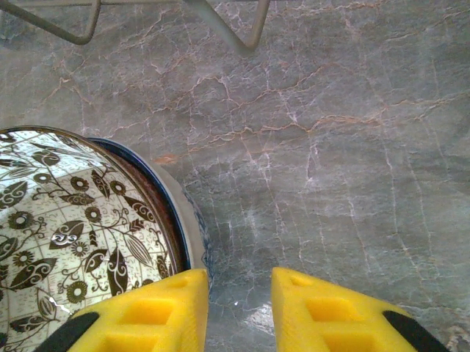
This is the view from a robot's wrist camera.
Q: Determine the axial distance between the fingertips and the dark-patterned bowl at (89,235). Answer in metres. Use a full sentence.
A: The approach-axis offset between the TCP and the dark-patterned bowl at (89,235) is 0.054 metres.
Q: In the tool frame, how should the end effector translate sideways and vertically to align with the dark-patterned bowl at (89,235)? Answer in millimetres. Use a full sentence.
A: It's 80 millimetres to the left and 23 millimetres down in the gripper's frame.
